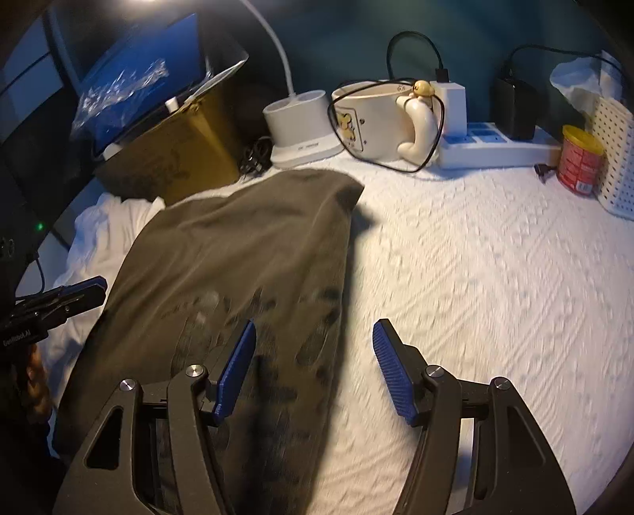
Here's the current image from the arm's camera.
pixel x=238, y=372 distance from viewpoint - 8.6 cm
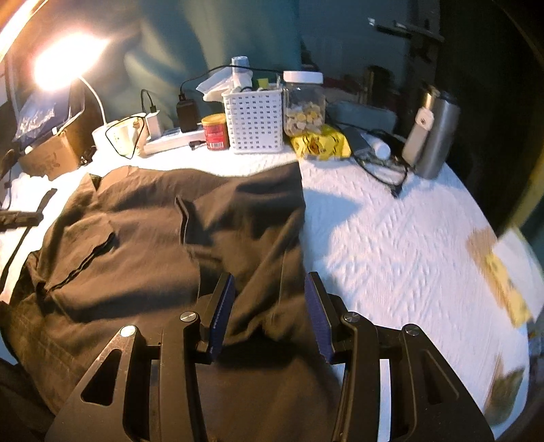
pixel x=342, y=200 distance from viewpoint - 26.1 cm
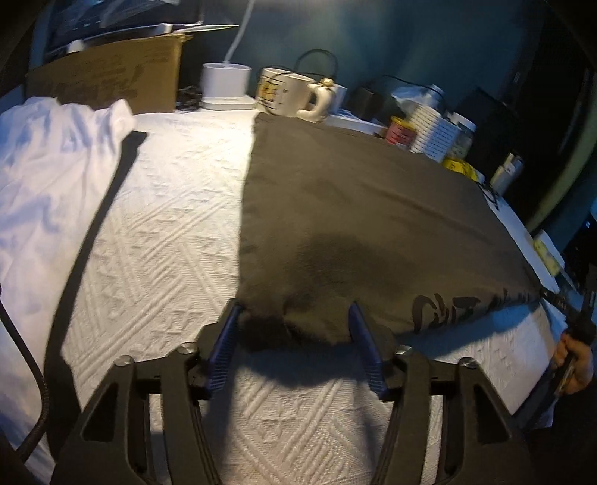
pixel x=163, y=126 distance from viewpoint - 22.5 cm
